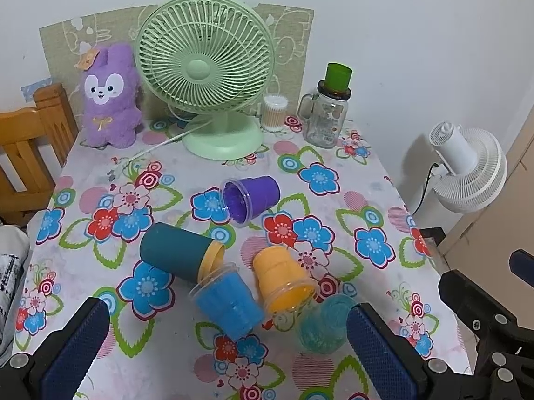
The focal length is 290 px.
Query: To stack the blue cup seen at (229, 303) on top of the teal cup seen at (324, 324), which way across the picture must the blue cup seen at (229, 303) be moved, left or right?
Result: Right
Query: If a robot mixed up left and right and fetched what it thought was the left one of the blue cup seen at (229, 303) and the teal cup seen at (324, 324) in this image, which would it bring, the teal cup seen at (324, 324) or the blue cup seen at (229, 303)?
Result: The teal cup
